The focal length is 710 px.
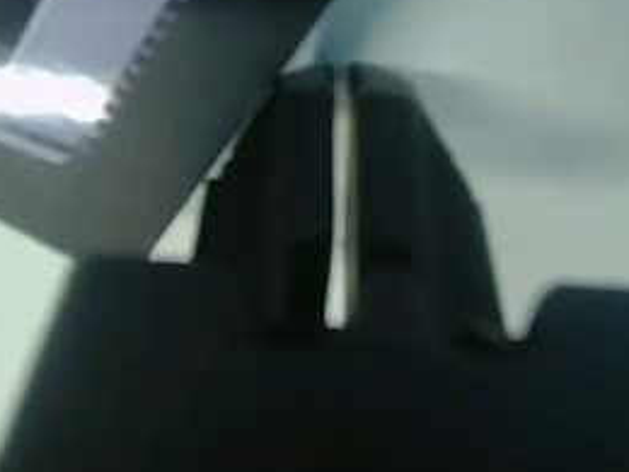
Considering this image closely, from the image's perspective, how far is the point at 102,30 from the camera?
0.10m

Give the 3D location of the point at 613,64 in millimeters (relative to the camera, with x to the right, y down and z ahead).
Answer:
(51, -29, 119)

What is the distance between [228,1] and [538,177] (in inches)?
2.69

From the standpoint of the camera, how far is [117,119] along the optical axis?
104 mm

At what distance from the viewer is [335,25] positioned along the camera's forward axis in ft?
0.37

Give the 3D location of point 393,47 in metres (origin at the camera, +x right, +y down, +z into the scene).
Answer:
(0.013, -0.031, 0.115)

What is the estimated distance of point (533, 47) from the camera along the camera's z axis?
11.7cm

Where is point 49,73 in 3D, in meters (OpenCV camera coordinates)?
(-0.038, -0.023, 0.101)

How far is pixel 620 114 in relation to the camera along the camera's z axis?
0.407 ft

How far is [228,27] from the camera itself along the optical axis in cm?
9.5

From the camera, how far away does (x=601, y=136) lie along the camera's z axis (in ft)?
0.41

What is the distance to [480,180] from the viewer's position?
131 millimetres

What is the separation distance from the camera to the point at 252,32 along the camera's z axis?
0.311 feet
